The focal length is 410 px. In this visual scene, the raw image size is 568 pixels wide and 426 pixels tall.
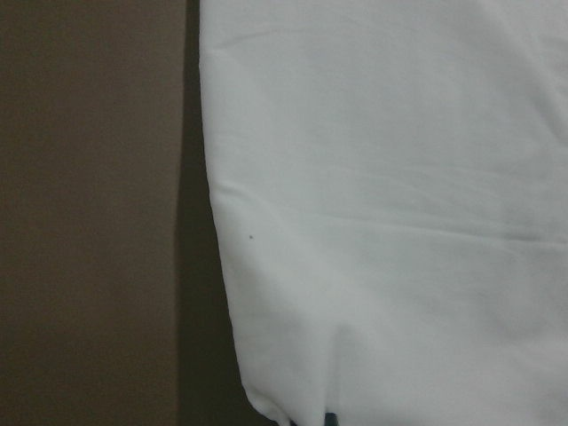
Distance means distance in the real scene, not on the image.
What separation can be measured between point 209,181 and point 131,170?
1.47 inches

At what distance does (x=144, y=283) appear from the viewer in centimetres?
19.4

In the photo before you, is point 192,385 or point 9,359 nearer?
point 9,359

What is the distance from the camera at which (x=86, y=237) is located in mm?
187

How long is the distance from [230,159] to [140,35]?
3.13 inches

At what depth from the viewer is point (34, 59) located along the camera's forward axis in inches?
7.46

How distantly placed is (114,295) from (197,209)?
0.056 metres

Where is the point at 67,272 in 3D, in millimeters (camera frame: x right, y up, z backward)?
(-95, -25, -181)

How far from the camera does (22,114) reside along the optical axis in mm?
184

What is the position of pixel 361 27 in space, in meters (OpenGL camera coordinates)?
(0.051, 0.125, -0.274)

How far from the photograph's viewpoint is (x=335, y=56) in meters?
0.261

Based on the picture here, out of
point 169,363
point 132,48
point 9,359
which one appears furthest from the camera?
point 132,48

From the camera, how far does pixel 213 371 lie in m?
0.200

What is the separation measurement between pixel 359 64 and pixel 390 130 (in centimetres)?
4.8

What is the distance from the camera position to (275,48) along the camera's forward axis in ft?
0.805

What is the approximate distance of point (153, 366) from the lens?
0.619 feet

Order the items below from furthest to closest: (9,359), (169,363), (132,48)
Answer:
(132,48)
(169,363)
(9,359)

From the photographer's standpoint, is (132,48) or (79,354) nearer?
(79,354)

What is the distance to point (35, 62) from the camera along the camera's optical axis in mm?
190

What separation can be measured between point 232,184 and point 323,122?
74mm

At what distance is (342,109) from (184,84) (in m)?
0.096

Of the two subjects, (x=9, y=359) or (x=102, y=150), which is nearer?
(x=9, y=359)

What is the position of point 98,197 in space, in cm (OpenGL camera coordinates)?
(-8.7, 0.8, -19.2)
